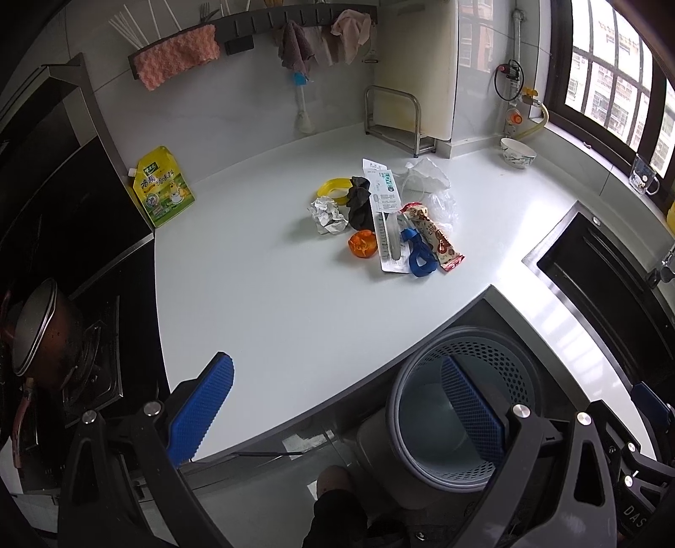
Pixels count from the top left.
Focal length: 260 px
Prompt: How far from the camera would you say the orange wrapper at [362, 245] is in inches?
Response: It's 15.1 in away.

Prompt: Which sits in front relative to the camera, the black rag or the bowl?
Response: I'd say the black rag.

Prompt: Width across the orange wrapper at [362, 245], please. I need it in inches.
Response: I'd estimate 1.7 in.

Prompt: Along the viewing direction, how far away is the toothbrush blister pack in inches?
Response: Looks like 15.8 in.

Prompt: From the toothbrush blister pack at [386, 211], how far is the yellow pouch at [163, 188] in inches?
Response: ~20.7 in

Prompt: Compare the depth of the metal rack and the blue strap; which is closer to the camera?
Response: The blue strap, I think.

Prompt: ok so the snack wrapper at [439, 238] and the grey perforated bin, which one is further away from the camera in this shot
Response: The grey perforated bin is more distant.

